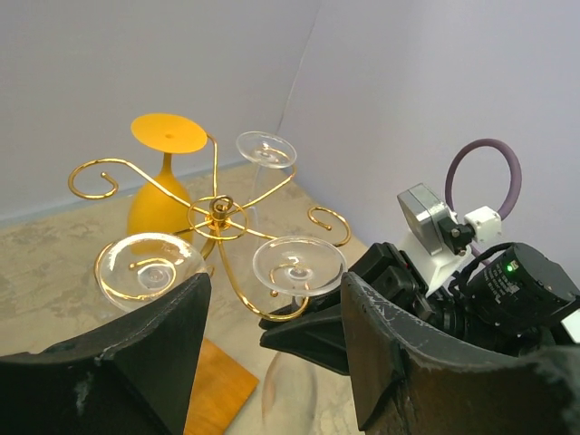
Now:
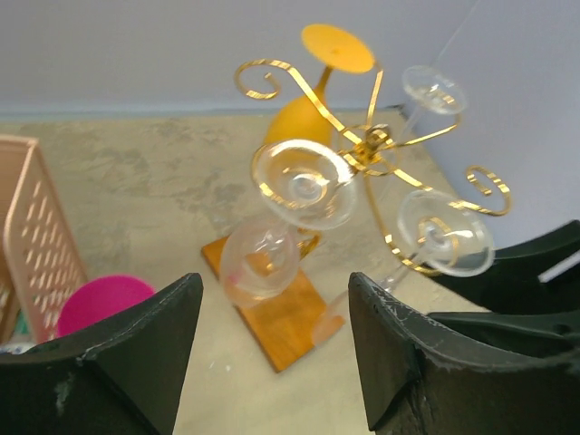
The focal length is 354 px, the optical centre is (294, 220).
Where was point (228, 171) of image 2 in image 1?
hidden
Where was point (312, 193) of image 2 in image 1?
[162, 280]
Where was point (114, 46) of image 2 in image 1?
out of view
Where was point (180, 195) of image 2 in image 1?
[55, 302]
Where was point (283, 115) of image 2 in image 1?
[138, 200]
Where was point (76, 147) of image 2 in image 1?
out of view
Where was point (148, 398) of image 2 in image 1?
on the gripper
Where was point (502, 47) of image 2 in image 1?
[331, 91]
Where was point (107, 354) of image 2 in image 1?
on the gripper
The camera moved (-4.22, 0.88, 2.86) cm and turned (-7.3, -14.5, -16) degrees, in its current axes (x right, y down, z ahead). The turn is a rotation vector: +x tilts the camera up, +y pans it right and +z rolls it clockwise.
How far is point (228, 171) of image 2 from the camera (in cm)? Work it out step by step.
Match in image 1: hidden, so can't triangulate
Depth by eye ≈ 65.1 cm
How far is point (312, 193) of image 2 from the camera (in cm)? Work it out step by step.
Match in image 1: (162, 280)
Lens distortion: small
Without the rotation = (162, 280) rotated by (7.3, 14.5, 16) degrees = (252, 208)
Disparity in x = 252 - 312 = -60 px
Pixels from centre = 252 - 294 = -42 px
Depth = (focal length * move right - pixels from centre * move ahead) / disparity = (354 * (-4.22) - (-42) * 2.86) / (-60) = (-1493.88 - (-120.12)) / (-60) = -1373.76 / (-60) = 22.9 cm
